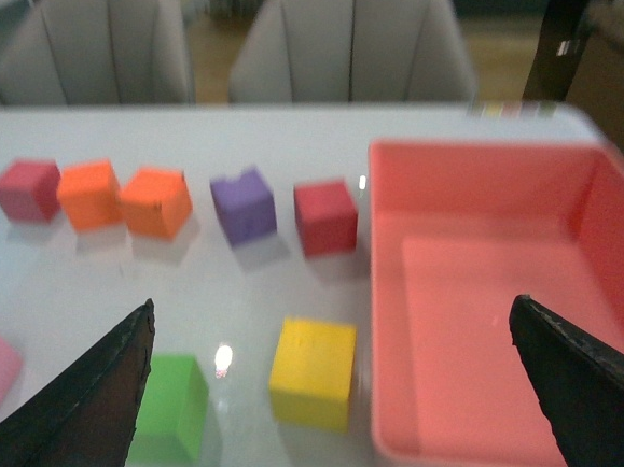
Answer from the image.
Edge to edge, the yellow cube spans 6 centimeters.
